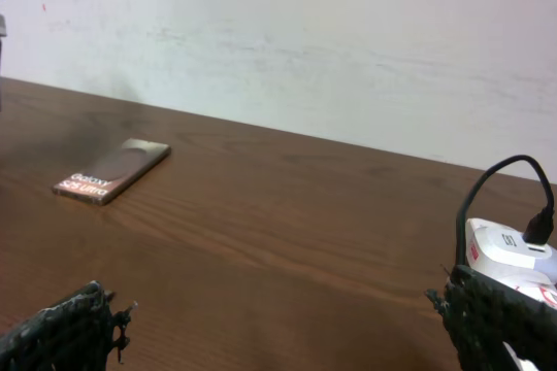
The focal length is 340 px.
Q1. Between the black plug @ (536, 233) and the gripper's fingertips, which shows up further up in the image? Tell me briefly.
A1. In the image, the black plug @ (536, 233) appears further up.

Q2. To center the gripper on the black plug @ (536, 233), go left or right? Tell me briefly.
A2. Right.

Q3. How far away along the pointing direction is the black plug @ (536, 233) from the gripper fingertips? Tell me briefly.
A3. Around 18.1 centimetres to go.

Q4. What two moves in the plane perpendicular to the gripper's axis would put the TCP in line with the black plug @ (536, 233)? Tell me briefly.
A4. Go 24.0 centimetres to the right and 9.2 centimetres down.

